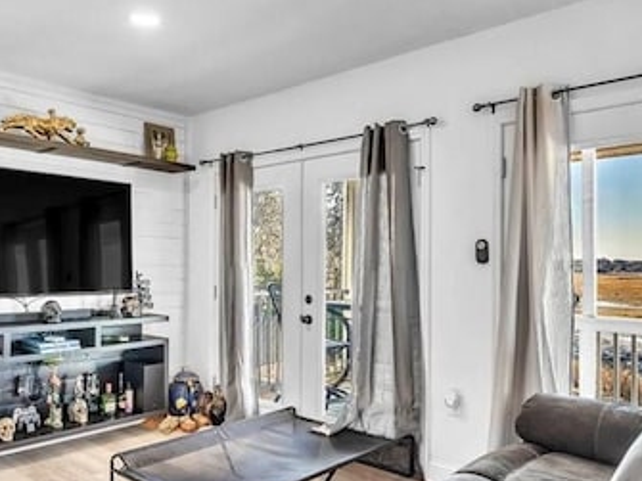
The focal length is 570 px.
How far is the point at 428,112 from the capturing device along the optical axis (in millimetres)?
3622

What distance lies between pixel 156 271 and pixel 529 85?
3047 mm

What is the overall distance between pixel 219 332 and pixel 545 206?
103 inches

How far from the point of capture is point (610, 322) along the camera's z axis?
3.06 meters

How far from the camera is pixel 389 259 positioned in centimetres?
366

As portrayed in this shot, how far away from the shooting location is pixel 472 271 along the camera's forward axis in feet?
11.2

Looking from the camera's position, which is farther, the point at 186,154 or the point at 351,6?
the point at 186,154

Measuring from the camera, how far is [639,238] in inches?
117

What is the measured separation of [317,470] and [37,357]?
1.94 m

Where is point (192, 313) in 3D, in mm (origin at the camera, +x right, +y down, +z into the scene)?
(-1146, 646, 4862)

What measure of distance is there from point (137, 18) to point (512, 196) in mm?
2177

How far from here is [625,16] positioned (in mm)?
3011

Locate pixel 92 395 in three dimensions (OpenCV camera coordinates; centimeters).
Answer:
(-168, 115, 392)

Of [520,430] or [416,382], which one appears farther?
[416,382]

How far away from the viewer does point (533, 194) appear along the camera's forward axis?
3.07 meters

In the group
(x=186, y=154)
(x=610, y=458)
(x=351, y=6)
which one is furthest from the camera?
(x=186, y=154)

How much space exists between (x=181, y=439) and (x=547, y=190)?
7.58 ft

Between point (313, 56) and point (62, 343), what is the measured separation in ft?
8.10

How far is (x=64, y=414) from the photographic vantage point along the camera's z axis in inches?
147

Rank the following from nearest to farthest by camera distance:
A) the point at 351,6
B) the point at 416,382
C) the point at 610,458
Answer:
the point at 610,458
the point at 351,6
the point at 416,382

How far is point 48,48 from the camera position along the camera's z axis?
3270 millimetres

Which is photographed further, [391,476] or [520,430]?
[391,476]

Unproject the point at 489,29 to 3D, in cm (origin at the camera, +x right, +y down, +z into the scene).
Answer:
(90, -116, 339)
